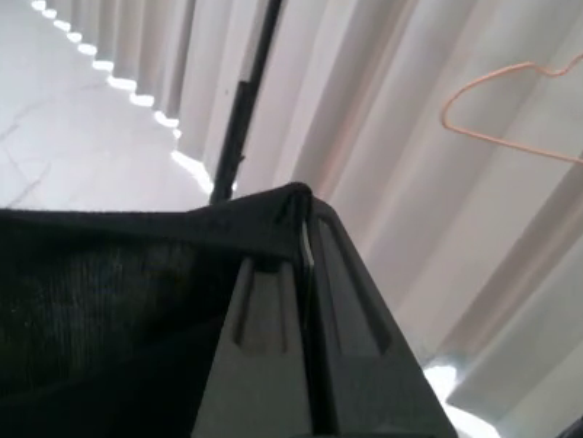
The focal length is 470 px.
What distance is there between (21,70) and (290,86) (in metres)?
1.452

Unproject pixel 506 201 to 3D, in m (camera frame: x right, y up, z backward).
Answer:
(0.427, 0.035, -0.972)

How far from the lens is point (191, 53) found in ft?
4.870

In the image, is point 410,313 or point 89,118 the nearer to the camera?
point 410,313

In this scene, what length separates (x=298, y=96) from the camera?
1279 millimetres

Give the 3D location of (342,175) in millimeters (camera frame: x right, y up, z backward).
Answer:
(131, 116, -1254)

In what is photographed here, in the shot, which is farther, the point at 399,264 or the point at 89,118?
the point at 89,118

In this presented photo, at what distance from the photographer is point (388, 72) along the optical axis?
1.094 meters

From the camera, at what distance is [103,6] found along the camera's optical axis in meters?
2.093

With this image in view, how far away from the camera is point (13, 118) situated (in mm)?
1758

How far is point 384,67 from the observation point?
1.107 metres

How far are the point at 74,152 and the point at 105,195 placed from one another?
0.273 metres

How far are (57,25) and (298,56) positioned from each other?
1873 millimetres

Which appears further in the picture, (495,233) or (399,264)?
(399,264)

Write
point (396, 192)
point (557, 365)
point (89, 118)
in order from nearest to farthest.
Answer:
point (557, 365), point (396, 192), point (89, 118)

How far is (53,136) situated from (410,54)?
1369 millimetres

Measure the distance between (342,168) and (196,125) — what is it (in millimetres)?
584

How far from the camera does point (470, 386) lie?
3.637 ft

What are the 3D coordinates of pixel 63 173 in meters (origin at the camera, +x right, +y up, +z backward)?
(-0.814, 0.162, -1.611)

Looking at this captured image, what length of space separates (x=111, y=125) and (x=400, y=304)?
1.371 meters

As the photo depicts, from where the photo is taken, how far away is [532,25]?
2.880 ft

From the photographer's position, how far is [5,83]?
1.914 meters

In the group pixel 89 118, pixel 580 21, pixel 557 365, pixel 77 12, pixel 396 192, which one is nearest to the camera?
pixel 580 21
